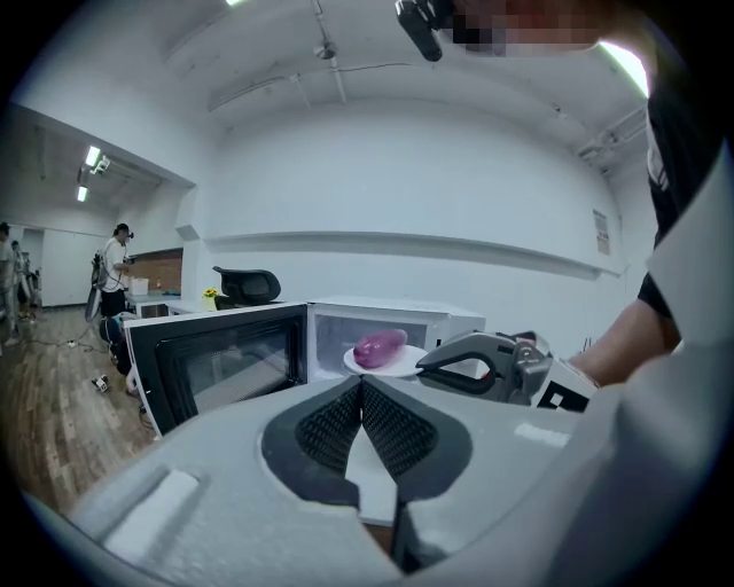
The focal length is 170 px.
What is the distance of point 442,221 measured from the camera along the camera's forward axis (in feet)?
4.254

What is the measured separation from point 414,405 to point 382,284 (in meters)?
1.456

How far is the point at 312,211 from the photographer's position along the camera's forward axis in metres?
1.441

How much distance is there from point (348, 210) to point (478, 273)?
1277 mm

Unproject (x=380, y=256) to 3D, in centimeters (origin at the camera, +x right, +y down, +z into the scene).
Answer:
(14.7, -30.3, 150.1)

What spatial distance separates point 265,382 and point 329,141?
6.540 feet

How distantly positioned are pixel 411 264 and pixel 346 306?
1.174 meters

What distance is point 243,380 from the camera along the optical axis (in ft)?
0.871

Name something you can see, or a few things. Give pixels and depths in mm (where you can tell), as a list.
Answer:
- black chair (248, 282): 685 mm
- eggplant (377, 345): 218 mm
- plate (401, 368): 207 mm
- person (116, 269)

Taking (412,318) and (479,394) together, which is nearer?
(479,394)

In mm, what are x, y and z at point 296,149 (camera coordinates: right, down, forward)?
(-693, -1465, 1437)

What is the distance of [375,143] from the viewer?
4.372 feet

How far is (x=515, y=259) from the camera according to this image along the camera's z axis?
1.315 m

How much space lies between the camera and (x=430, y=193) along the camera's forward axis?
1.295 meters

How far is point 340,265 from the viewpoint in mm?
1558

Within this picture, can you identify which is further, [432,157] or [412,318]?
[432,157]

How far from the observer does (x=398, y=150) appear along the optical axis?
1.310 metres

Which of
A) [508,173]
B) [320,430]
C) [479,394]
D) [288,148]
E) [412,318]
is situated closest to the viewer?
[320,430]
